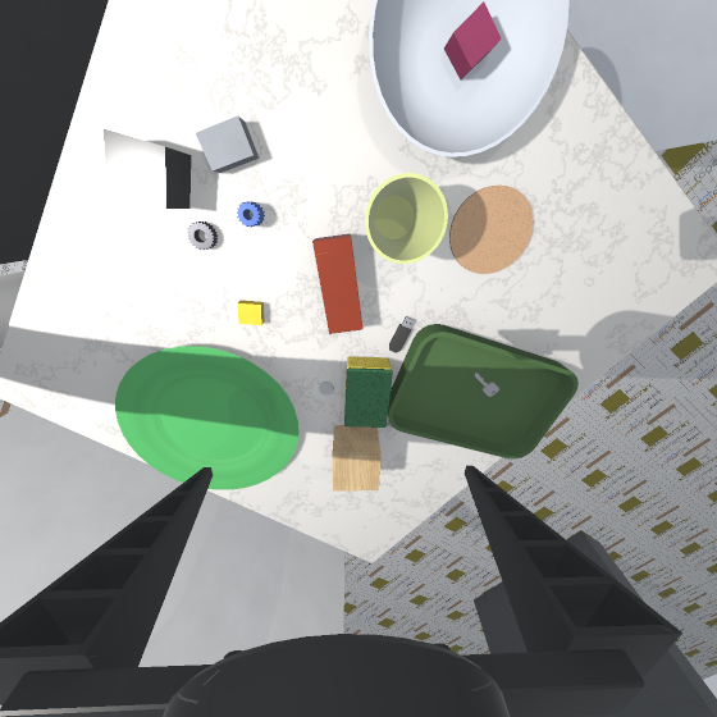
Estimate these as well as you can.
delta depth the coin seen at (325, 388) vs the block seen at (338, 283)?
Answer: approximately 0.094 metres
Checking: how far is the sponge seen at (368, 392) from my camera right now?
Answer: approximately 0.388 metres
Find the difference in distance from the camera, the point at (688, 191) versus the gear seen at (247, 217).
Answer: approximately 0.677 metres
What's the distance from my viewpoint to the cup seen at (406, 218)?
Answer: approximately 0.335 metres
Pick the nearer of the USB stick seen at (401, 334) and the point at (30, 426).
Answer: the USB stick seen at (401, 334)
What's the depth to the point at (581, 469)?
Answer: approximately 1.528 metres
